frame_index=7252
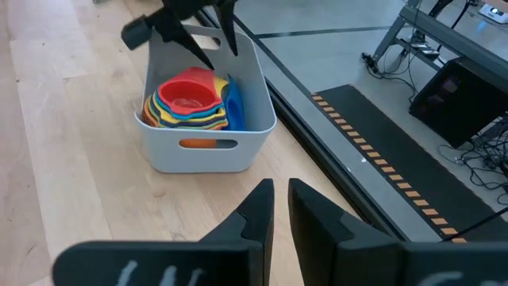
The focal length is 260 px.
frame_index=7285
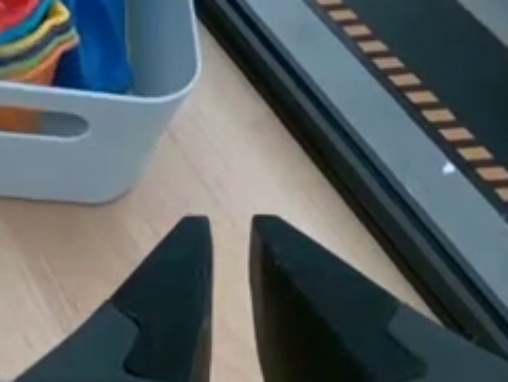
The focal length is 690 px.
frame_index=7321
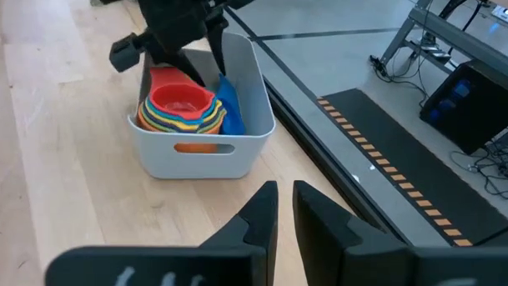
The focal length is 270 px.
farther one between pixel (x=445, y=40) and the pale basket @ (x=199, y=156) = pixel (x=445, y=40)
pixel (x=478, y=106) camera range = 172.0 cm
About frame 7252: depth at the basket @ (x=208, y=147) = 27.5 cm
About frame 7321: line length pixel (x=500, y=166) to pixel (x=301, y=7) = 231.3 cm
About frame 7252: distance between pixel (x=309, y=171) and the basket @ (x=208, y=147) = 14.2 cm
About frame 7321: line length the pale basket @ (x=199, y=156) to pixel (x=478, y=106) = 210.7 cm
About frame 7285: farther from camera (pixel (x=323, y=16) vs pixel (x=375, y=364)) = pixel (x=323, y=16)
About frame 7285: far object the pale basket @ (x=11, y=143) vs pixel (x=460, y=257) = pixel (x=460, y=257)
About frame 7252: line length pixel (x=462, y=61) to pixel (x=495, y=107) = 36.4 cm
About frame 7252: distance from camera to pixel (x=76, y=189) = 25.3 cm
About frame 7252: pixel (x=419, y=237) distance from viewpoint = 129.9 cm
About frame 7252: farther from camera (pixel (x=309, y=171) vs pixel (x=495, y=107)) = pixel (x=495, y=107)
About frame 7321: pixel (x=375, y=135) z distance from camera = 175.0 cm
